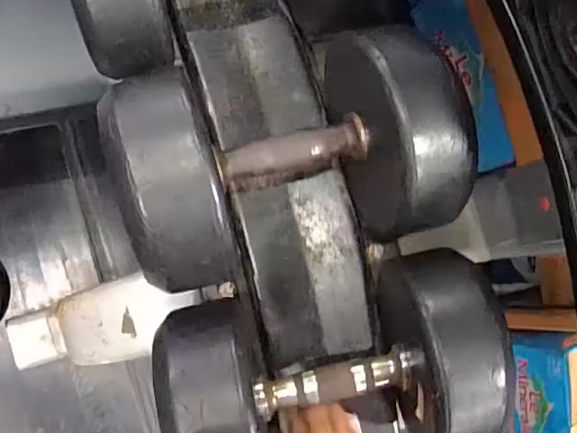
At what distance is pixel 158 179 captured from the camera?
1.267ft

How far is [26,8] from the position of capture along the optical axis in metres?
0.645

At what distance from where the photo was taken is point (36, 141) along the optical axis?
3.316 feet

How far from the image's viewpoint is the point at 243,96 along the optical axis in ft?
1.892

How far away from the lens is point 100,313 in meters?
0.625

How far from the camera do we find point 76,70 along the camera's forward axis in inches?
24.83
